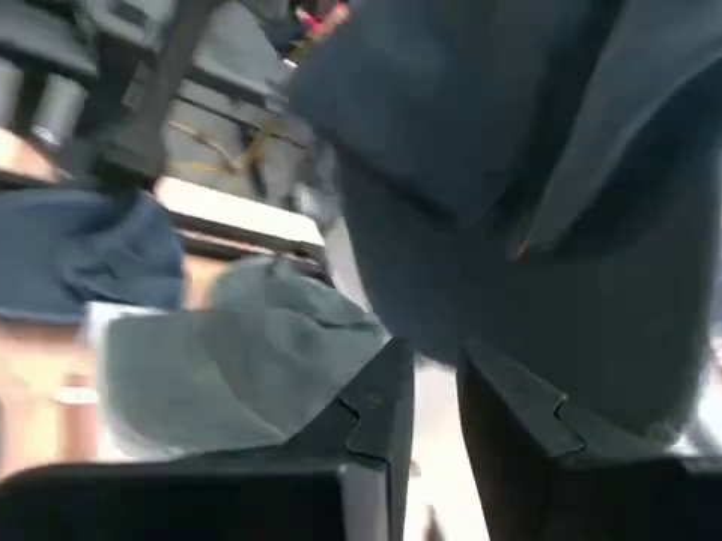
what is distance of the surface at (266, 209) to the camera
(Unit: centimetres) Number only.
96.4
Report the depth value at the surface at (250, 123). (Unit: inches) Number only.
125.6
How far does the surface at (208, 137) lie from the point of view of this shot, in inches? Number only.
109.2
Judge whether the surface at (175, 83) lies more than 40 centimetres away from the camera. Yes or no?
yes
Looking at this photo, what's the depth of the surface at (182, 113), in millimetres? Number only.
2793
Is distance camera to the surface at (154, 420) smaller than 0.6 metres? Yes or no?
yes
